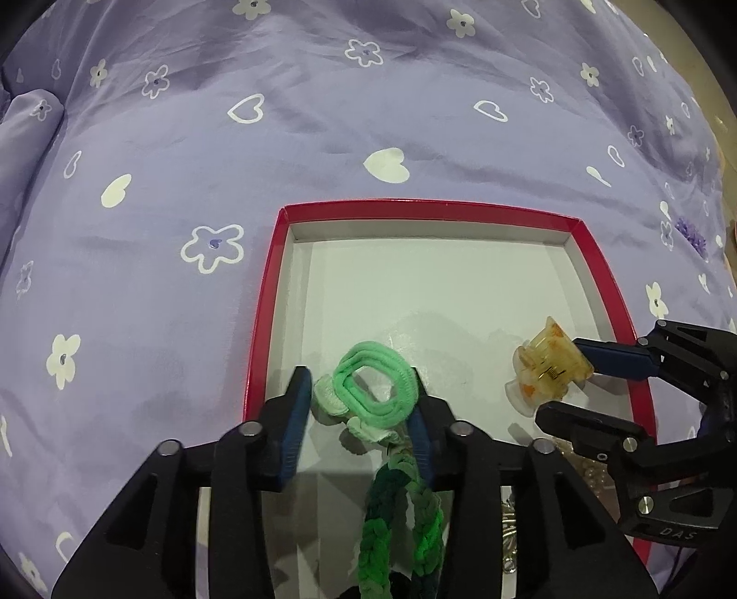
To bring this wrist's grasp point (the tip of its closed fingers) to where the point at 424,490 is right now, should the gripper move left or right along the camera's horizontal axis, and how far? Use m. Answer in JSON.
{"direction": "right", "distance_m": 0.028}

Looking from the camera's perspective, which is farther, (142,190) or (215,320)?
(142,190)

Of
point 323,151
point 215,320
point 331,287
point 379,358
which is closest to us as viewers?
point 379,358

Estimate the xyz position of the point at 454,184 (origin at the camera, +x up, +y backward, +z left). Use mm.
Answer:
(93, -200, -77)

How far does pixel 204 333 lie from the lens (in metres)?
0.135

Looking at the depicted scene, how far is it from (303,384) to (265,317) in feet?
0.130

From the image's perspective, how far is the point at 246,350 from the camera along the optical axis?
133mm

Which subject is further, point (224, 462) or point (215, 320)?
point (215, 320)

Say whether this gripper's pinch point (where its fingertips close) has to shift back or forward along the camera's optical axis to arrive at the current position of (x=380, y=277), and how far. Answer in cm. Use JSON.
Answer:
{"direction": "forward", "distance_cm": 3.0}

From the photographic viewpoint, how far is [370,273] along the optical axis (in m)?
0.162

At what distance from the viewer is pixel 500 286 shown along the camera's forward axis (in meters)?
0.157

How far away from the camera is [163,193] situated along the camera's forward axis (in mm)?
174

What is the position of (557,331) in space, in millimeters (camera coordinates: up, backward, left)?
(-14, -118, -102)

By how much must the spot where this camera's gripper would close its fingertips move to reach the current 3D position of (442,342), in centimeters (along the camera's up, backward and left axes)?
(1.5, -1.2, -4.6)

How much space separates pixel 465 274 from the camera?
0.162 m

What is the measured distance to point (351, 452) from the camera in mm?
116

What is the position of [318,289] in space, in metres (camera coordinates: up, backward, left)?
(0.008, -0.157, 0.021)

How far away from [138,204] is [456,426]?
25.3 cm

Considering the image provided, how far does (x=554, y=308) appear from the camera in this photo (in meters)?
0.150

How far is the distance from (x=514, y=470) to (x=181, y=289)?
0.584 feet

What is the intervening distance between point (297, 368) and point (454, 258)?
114 mm

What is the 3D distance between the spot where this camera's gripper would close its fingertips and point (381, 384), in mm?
13

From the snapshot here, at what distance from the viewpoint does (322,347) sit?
0.142m

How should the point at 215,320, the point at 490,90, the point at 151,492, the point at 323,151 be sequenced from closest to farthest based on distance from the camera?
the point at 151,492 < the point at 215,320 < the point at 323,151 < the point at 490,90

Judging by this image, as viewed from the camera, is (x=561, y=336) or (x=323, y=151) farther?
(x=323, y=151)

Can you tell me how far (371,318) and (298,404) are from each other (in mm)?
67

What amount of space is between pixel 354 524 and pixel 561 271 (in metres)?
0.202
